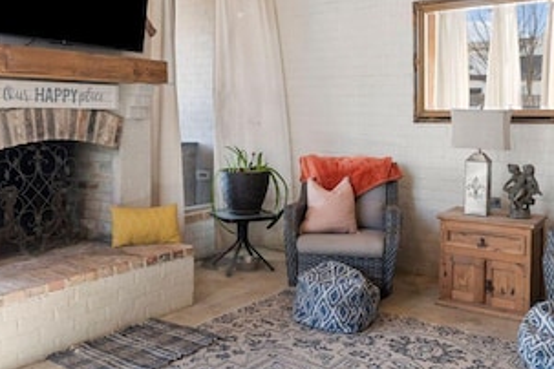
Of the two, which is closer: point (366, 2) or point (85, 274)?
point (85, 274)

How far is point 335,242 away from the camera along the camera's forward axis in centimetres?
413

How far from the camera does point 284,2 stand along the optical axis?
5363mm

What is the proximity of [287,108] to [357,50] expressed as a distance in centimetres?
79

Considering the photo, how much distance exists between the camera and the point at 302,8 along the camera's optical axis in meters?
5.27

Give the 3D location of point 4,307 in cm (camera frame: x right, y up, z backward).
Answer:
(-129, -58, -296)

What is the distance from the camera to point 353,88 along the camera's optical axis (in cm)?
507

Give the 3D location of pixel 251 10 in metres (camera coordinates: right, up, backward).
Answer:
(-0.22, 1.47, -5.17)

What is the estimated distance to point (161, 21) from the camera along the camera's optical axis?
4.49 m

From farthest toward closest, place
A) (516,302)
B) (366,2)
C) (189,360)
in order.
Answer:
(366,2)
(516,302)
(189,360)

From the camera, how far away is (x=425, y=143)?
188 inches

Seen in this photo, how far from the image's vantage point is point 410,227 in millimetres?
4899

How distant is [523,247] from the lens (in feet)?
12.7

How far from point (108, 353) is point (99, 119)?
4.70ft

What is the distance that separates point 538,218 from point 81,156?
2.99 meters

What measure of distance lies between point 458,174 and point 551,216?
0.68 metres

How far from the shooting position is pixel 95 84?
375 centimetres

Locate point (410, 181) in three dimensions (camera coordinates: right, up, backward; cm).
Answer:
(102, 3, -486)

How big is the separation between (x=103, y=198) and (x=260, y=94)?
69.0 inches

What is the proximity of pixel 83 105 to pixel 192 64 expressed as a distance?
2019 millimetres

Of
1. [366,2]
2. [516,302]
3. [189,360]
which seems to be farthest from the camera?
[366,2]

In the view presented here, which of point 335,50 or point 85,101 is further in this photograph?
point 335,50

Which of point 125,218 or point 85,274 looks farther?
point 125,218
